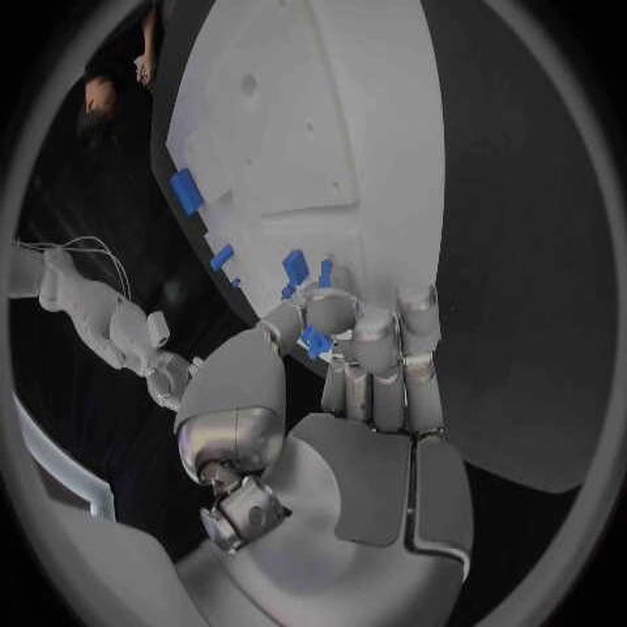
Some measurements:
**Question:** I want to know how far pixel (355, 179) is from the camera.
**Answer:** 9.5 cm, roughly.

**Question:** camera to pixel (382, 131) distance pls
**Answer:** Estimated at 6.9 cm.

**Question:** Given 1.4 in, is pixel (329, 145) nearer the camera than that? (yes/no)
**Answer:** no

